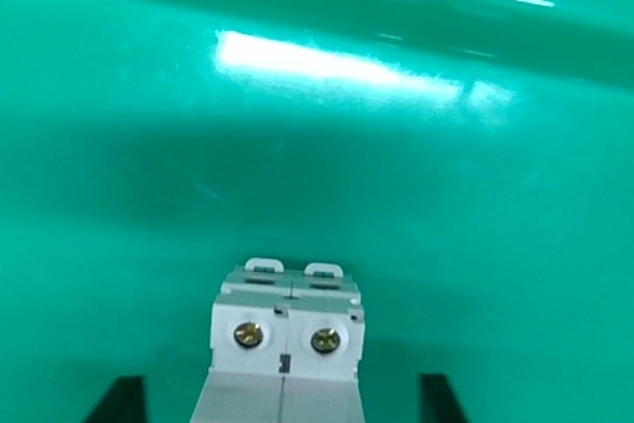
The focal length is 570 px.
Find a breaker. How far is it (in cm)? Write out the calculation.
Location: (278, 420)
Edges: (199, 397), (360, 402)
Size in the image = sqrt((360 - 199)^2 + (402 - 397)^2) = 161 px
True size: about 3.5 cm
Distance = focal length * true size / size in the image = 570 * 3.5 / 161 = 12.4 cm
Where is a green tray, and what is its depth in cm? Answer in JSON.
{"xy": [124, 86], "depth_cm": 16.6}
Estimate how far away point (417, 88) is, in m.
0.17
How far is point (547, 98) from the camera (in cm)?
16.8
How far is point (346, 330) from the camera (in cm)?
13.5
